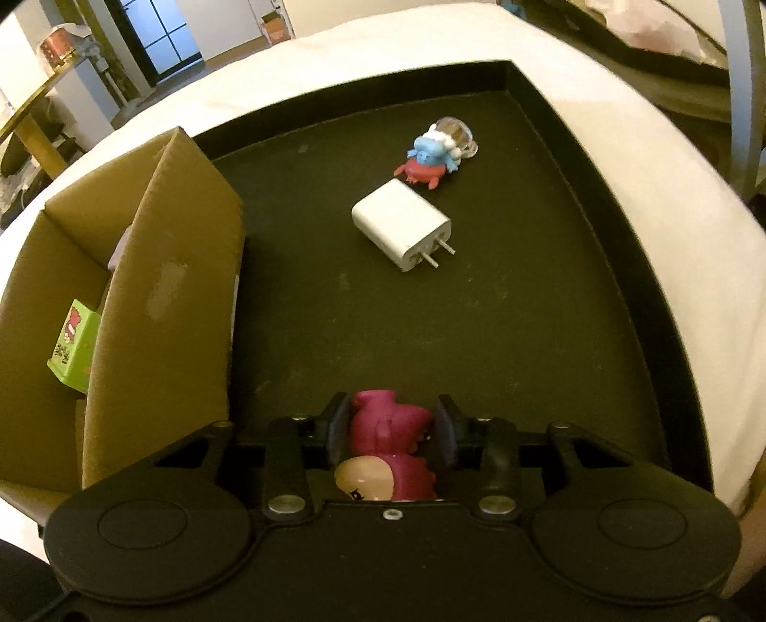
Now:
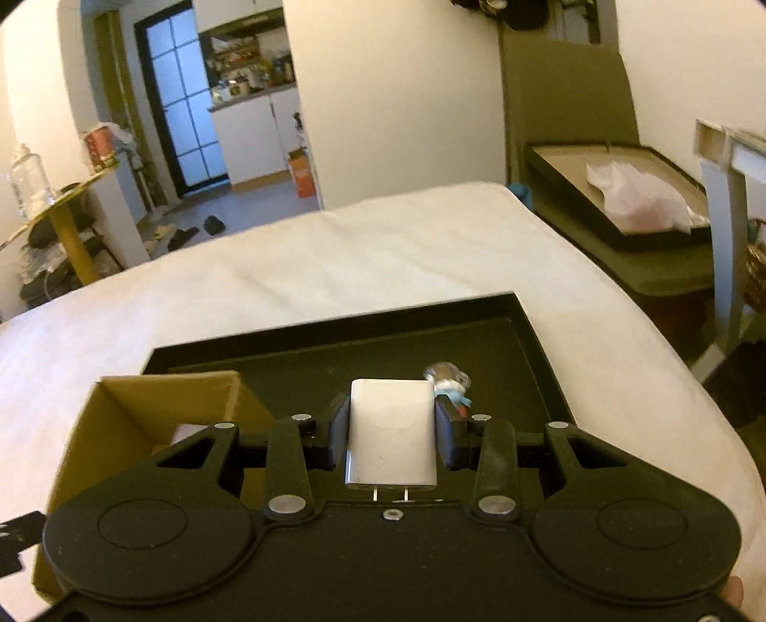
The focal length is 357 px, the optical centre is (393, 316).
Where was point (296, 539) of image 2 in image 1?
on the gripper
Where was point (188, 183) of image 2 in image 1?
[159, 71]
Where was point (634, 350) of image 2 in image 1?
[654, 137]
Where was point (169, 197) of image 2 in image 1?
[141, 89]
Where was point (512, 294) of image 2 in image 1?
[509, 62]
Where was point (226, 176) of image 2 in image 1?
[198, 55]
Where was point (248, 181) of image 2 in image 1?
[222, 53]
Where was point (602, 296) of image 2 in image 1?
[611, 88]
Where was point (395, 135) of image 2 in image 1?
out of view
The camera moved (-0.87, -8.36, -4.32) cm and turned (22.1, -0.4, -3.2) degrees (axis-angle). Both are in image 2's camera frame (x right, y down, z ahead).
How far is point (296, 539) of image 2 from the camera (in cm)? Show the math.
Match in image 1: it moves with the camera, so can't triangulate
Estimated depth ≈ 4.7 cm
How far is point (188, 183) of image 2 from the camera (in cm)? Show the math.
Match in image 1: (159, 71)
Lens distortion: too large to triangulate
Estimated depth ≈ 277.6 cm
